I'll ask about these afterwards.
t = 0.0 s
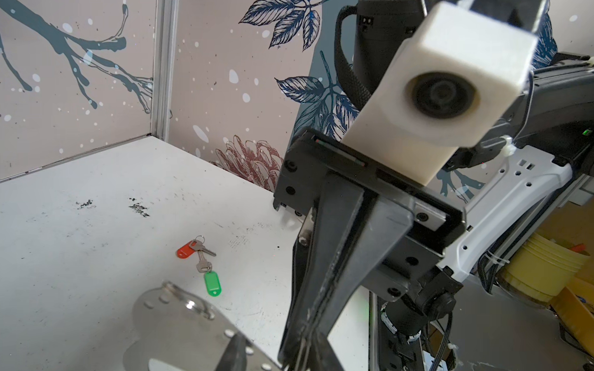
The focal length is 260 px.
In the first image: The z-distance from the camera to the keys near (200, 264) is 44.9 cm.
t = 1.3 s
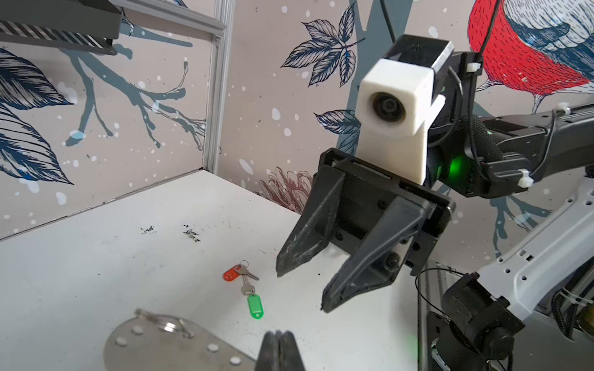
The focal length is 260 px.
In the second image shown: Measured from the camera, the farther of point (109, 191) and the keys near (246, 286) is point (109, 191).
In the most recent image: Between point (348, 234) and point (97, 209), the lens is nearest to point (348, 234).
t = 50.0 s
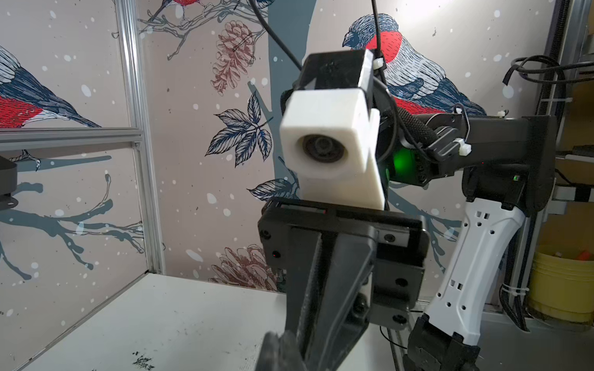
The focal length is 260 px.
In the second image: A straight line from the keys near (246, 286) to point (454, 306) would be 34.0 cm long.
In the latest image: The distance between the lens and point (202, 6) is 66.5 cm.
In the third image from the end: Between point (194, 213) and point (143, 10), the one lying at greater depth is point (143, 10).
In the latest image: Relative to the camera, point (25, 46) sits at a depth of 49.7 cm.
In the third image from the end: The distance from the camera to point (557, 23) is 53.6 cm.
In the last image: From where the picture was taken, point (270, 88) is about 67.4 cm away.
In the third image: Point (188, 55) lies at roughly 69.9 cm from the camera.
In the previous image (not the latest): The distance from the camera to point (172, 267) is 47.9 cm.
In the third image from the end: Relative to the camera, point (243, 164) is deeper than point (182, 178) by 16.0 cm.
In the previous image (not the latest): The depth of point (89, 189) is 58.5 cm.
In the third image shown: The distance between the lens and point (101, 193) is 67.1 cm.
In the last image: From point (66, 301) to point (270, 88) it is 69.9 cm.
